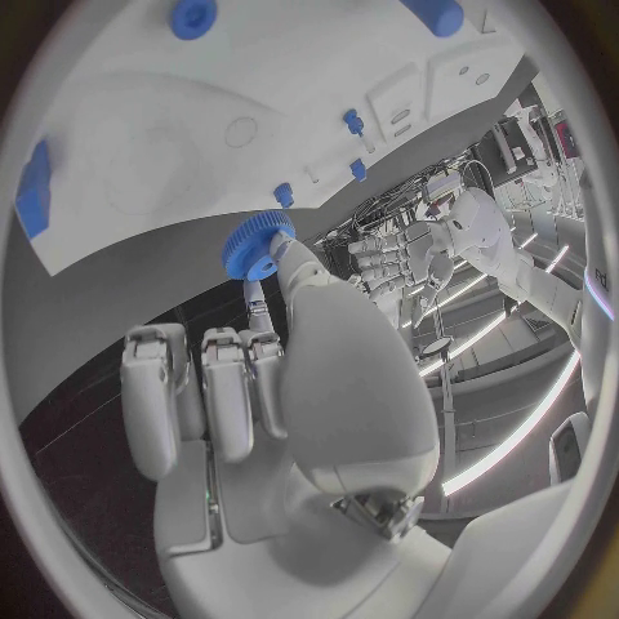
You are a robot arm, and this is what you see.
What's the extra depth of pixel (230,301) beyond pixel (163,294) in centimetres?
About 54.4cm
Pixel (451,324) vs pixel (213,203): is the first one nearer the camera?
No
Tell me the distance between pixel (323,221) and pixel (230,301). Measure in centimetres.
About 54.7cm
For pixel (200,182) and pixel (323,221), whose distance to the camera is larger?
Pixel (323,221)
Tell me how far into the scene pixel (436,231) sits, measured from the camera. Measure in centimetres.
About 25.0cm
